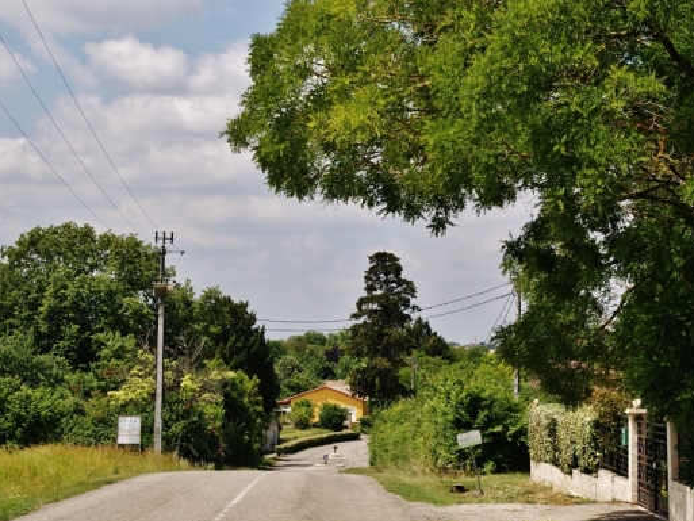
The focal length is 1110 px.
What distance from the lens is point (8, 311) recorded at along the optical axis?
73706 mm

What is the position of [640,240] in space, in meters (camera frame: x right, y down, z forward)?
(3.91, -0.27, 14.70)

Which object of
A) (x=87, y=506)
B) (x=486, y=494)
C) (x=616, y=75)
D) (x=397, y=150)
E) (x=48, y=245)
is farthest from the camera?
(x=48, y=245)

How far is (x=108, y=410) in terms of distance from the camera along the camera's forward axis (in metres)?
52.2

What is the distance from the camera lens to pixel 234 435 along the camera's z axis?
63.5 metres

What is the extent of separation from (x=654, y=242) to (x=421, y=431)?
102 feet

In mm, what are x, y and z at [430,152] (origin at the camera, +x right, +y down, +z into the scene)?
(998, -1288, 13159)

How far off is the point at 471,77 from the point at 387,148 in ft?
8.84

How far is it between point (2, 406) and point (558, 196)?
3349cm

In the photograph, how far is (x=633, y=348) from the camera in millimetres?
14619

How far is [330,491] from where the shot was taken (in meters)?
26.4

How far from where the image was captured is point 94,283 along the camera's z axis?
241ft

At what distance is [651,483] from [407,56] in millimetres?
11115

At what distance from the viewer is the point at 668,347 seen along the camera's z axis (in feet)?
45.3

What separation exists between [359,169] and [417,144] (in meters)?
1.36

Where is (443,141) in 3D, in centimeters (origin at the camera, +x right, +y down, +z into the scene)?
(111, -137, 1275)

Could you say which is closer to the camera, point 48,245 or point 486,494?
point 486,494

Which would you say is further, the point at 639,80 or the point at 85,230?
the point at 85,230

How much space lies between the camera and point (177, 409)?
50.8 metres

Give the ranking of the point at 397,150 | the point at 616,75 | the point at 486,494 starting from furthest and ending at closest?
1. the point at 486,494
2. the point at 397,150
3. the point at 616,75

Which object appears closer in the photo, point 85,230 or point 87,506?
point 87,506

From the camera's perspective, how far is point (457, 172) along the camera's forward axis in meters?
13.1

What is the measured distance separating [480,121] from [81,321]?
63.7 metres
